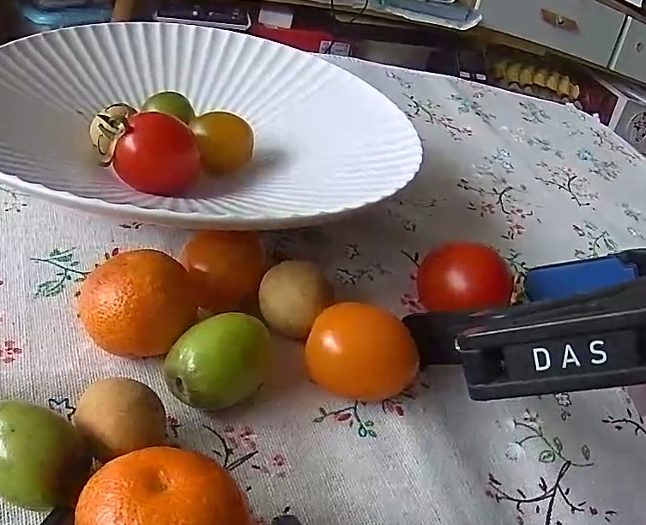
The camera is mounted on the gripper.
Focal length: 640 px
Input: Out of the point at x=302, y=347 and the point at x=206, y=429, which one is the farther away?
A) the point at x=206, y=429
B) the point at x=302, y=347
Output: B
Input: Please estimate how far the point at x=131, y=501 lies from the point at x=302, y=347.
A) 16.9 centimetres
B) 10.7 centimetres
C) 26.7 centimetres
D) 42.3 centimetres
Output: B
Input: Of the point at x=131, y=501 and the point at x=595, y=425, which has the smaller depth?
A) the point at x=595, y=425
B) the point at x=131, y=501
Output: B
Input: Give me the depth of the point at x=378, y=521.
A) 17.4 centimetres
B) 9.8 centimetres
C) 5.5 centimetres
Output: A
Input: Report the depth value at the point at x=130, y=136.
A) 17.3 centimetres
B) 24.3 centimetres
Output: B
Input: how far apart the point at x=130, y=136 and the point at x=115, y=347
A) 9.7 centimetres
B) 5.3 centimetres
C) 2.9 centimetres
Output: A
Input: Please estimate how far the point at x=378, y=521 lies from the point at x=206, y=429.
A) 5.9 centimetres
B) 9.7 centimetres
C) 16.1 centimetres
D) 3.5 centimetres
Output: A
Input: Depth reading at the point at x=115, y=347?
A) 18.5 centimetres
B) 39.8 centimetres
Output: A
